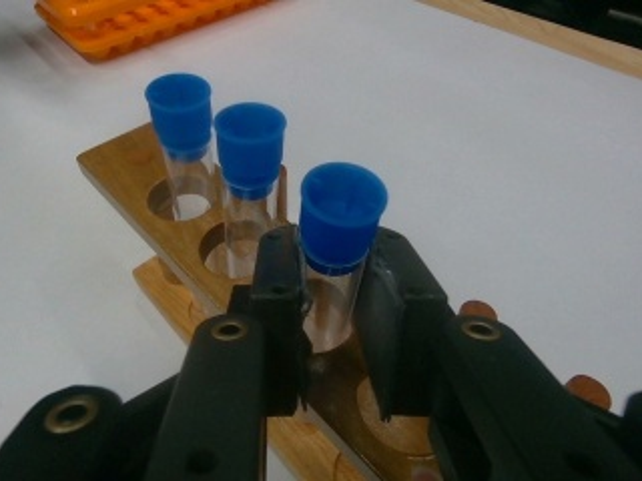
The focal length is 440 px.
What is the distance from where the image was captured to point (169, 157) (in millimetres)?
116

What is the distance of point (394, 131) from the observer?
0.308 metres

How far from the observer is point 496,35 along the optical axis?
40.3cm

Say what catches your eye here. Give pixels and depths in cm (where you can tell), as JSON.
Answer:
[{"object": "blue-capped glass test tube", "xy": [342, 227]}, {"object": "brown wooden tube rack", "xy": [125, 155], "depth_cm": 15.1}]

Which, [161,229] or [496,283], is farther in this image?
[496,283]

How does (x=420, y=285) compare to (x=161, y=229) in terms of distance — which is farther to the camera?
(x=161, y=229)

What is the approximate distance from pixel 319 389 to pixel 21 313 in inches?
7.51

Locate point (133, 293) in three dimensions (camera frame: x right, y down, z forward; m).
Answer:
(-0.095, 0.027, 0.214)

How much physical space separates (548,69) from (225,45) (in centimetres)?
27.3

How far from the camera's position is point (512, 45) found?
15.37 inches

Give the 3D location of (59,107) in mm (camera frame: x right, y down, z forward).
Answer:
(-202, -103, 320)

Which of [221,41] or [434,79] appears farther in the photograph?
[221,41]

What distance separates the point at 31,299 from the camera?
0.210 m

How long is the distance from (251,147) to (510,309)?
0.174 metres

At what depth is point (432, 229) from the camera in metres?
0.248

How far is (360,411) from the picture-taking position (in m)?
0.082

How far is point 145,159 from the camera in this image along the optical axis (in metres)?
0.150

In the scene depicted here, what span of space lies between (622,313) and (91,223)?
28.1 cm
